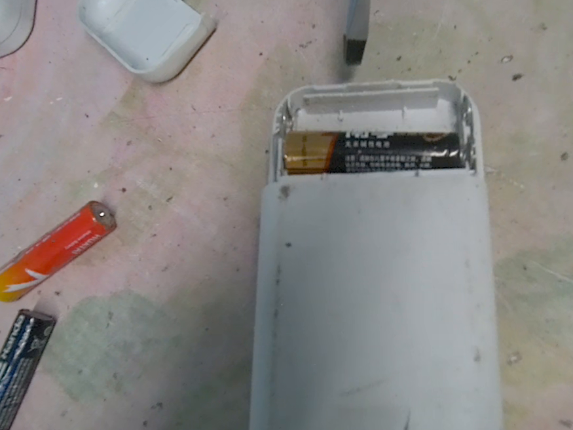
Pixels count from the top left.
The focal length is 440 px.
The camera sees pixel column 252, row 117 at a depth of 15 centimeters.
From the viewpoint of this photo, pixel column 27, row 301 is 17 centimeters away.
From where the picture was taken, pixel column 188, row 419 is about 13 centimeters away.
